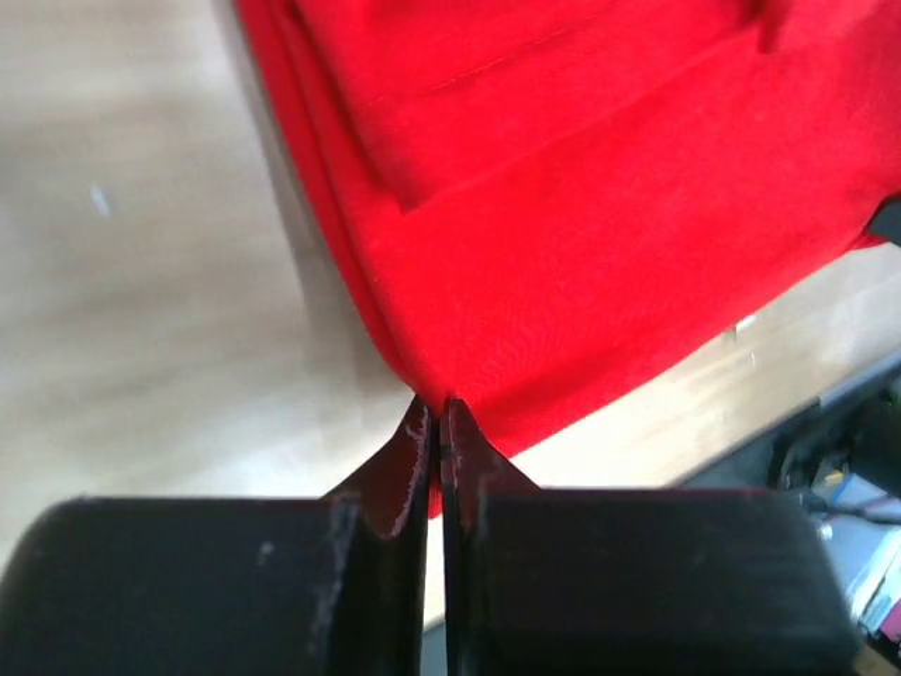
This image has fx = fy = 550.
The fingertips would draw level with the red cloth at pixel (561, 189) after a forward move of 54 mm.
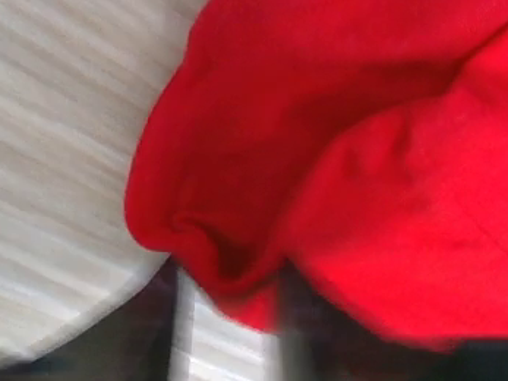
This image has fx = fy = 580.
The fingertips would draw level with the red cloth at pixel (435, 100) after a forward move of 24 mm.
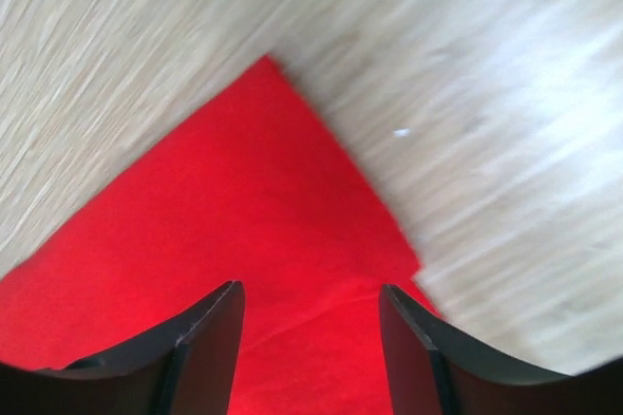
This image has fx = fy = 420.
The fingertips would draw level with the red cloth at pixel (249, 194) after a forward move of 82 mm.
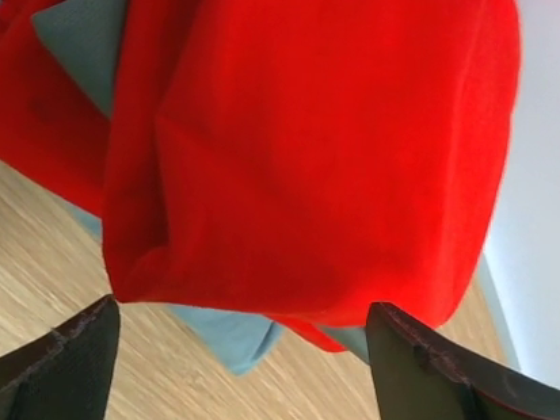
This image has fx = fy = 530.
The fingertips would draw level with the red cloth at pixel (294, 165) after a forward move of 43 mm.
